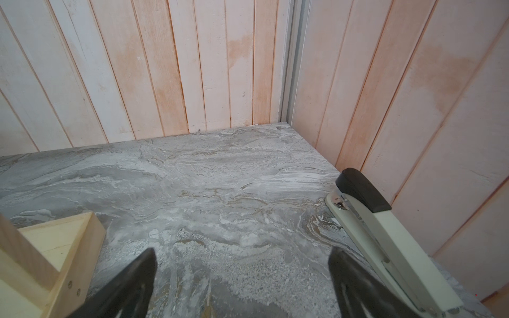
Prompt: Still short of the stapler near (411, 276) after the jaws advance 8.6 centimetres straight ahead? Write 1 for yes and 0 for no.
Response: 0

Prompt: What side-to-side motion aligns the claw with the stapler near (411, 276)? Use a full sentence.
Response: I need to move sideways to line up with the stapler near (411, 276), and the move is 154 millimetres to the right.

